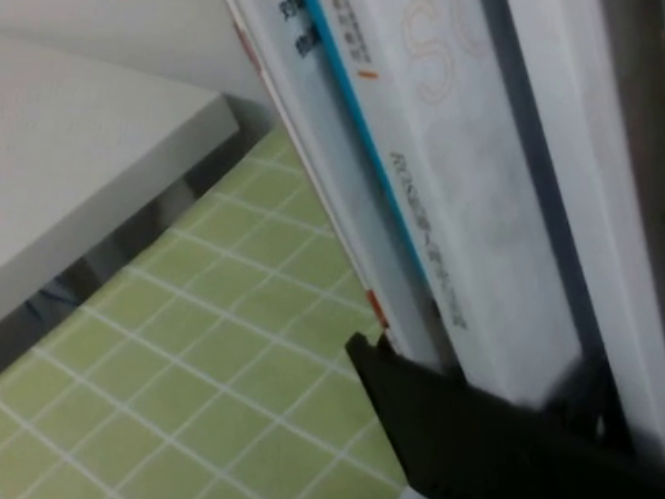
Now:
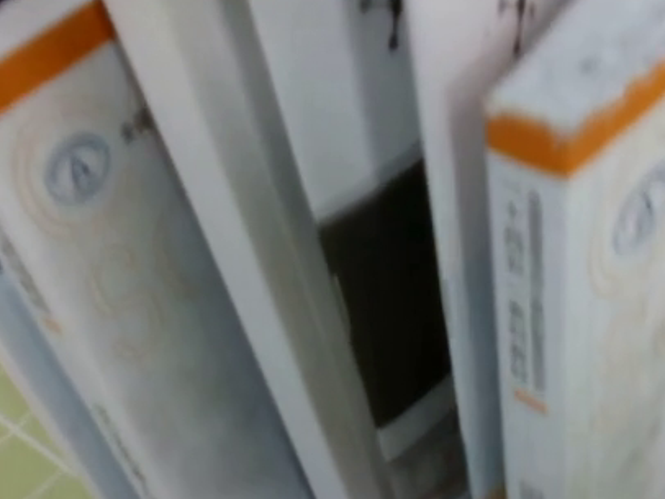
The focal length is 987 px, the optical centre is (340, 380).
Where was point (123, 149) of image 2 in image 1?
out of view
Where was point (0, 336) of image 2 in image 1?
[303, 113]
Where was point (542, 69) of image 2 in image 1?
out of view
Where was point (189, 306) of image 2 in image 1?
[472, 57]
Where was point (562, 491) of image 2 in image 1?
out of view
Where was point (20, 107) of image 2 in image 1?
out of view
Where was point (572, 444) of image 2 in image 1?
out of view
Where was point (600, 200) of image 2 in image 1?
out of view
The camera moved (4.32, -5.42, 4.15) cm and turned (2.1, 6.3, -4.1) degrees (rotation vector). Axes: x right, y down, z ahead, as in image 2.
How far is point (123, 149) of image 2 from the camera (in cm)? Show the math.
In image 1: out of view, so can't triangulate
Estimated depth ≈ 18.6 cm
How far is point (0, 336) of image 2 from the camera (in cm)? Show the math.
In image 1: (303, 113)
Lens distortion: small
With the camera's turn undone = (303, 113) rotated by (-2.1, -6.3, 4.1) degrees = (212, 143)
Shift in x = 212 - 0 = 212 px
Pixels from centre = 212 - 340 = -128 px
Depth = (focal length * move right - pixels from centre * move ahead) / shift = (987 * 4.32 - (-128) * 4.15) / 212 = (4263.84 - (-531.2)) / 212 = 4795.04 / 212 = 22.6 cm
